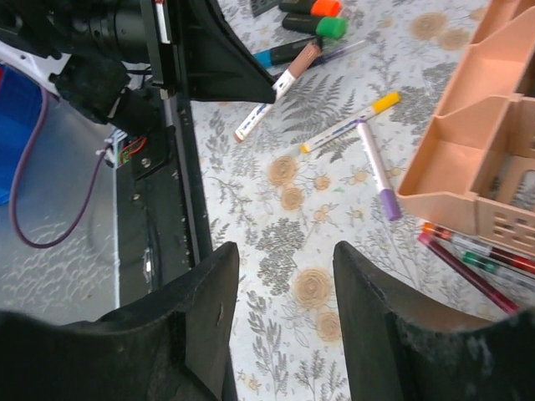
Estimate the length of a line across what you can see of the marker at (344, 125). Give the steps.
True size ≈ 12.3 cm
Endpoints: (301, 150), (398, 95)
Size in pixels = √((398 − 301)² + (150 − 95)²) = 112 px
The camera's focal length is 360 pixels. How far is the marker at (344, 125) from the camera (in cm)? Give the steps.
Distance = focal length × true size ÷ size in pixels = 360 × 12.3 ÷ 112 = 39.5 cm
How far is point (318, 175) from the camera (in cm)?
40.9
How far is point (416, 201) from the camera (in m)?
0.299
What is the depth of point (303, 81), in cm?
47.3
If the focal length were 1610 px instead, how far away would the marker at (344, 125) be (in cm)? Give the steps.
Distance = focal length × true size ÷ size in pixels = 1610 × 12.3 ÷ 112 = 176.8 cm
